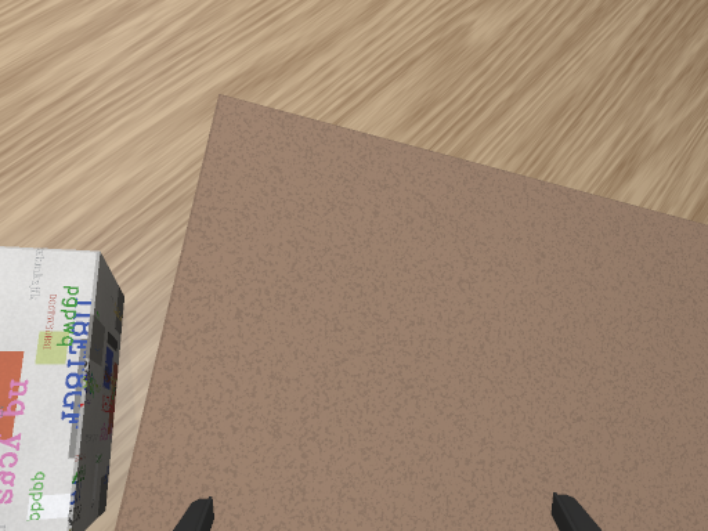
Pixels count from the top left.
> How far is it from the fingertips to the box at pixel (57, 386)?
89 mm from the fingertips.
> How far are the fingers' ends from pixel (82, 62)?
Around 217 mm, I'd say.
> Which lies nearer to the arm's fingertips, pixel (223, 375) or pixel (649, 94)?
Pixel (223, 375) is closer.
